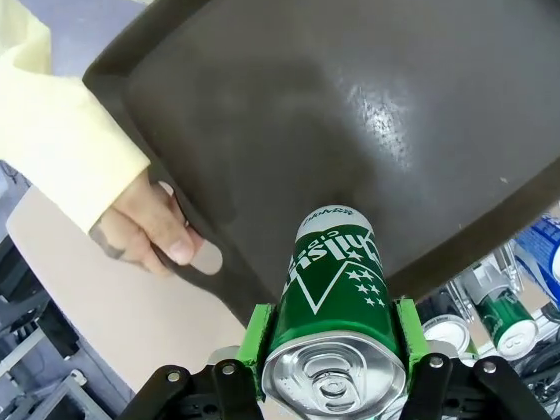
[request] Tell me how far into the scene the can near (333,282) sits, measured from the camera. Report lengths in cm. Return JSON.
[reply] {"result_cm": 13}
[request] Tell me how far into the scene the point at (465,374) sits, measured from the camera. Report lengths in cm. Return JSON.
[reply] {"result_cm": 9}
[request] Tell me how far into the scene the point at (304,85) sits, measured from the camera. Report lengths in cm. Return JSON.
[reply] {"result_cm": 25}
